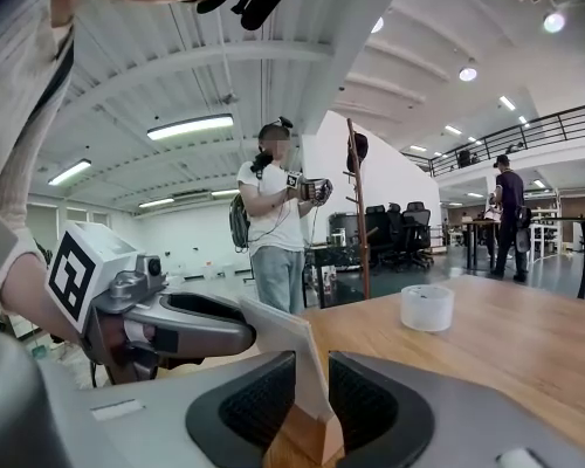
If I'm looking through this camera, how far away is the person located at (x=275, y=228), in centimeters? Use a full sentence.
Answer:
From the viewpoint of this photo, the person located at (x=275, y=228) is 102.7 centimeters away.
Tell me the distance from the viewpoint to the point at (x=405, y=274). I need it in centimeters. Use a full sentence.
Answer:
The depth of the point at (x=405, y=274) is 222.1 centimeters.
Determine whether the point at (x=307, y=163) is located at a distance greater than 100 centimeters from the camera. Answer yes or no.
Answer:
Yes.
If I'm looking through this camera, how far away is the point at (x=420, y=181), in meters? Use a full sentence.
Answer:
The distance between the lens and the point at (x=420, y=181) is 3.602 meters.
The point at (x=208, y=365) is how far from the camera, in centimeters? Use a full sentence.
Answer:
From the viewpoint of this photo, the point at (x=208, y=365) is 22.4 centimeters away.
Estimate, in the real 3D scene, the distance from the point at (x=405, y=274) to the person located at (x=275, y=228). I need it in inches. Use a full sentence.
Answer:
A straight line from the point at (x=405, y=274) to the person located at (x=275, y=228) would be 86.3 inches long.
